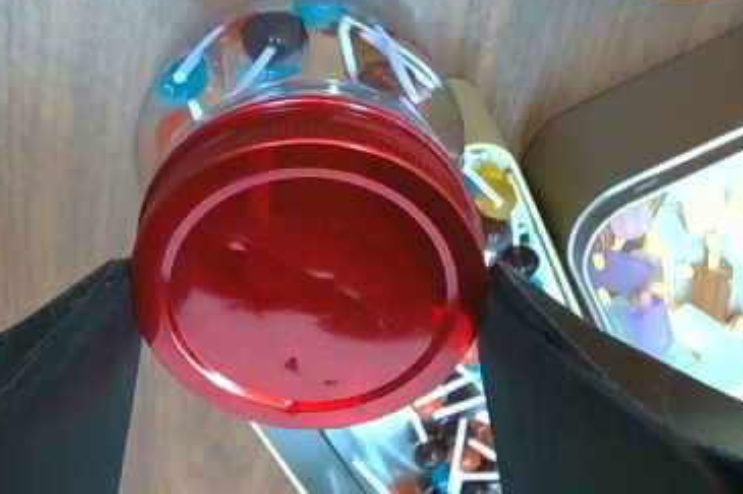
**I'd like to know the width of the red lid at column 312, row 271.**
About 0.060 metres.

